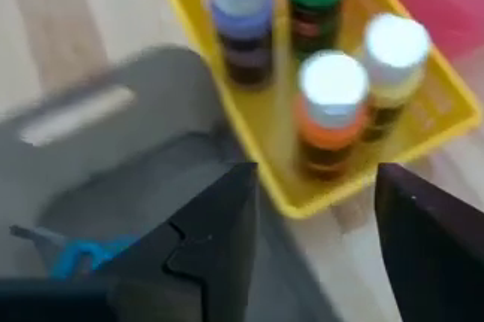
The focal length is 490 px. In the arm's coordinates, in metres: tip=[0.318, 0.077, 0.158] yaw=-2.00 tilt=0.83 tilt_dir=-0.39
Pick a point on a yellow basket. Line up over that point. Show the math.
Yellow basket: at (442, 112)
Spot straight below the gripper: (307, 277)
Offset right in the picture ≈ 0.076 m
Offset up in the picture ≈ 0.082 m
Picture right, in the arm's axes = (cos(yaw), sin(yaw)) = (cos(-2.00), sin(-2.00)) = (-0.416, -0.909)
Picture up, in the arm's axes = (-sin(yaw), cos(yaw)) = (0.909, -0.416)
Move = offset right · picture right + offset up · picture up = 0.076 · (-0.416, -0.909) + 0.082 · (0.909, -0.416) = (0.043, -0.103) m
Target = tip + move = (0.318, 0.077) + (0.043, -0.103) = (0.361, -0.026) m
Distance to move = √(0.043² + (-0.103)²) = 0.112 m
Already lined up (within 0.02 m)? 0.112 ≥ 0.02, so no
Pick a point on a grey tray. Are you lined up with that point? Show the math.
Grey tray: at (94, 185)
Spot straight below the gripper: (307, 277)
Offset right in the picture ≈ -0.126 m
Offset up in the picture ≈ 0.052 m
Picture right, in the arm's axes = (cos(yaw), sin(yaw)) = (cos(-2.00), sin(-2.00)) = (-0.416, -0.909)
Picture up, in the arm's axes = (-sin(yaw), cos(yaw)) = (0.909, -0.416)
Move = offset right · picture right + offset up · picture up = -0.126 · (-0.416, -0.909) + 0.052 · (0.909, -0.416) = (0.100, 0.093) m
Target = tip + move = (0.318, 0.077) + (0.100, 0.093) = (0.418, 0.170) m
Distance to move = √(0.100² + 0.093²) = 0.137 m
Lined up (within 0.02 m)? 0.137 ≥ 0.02, so no
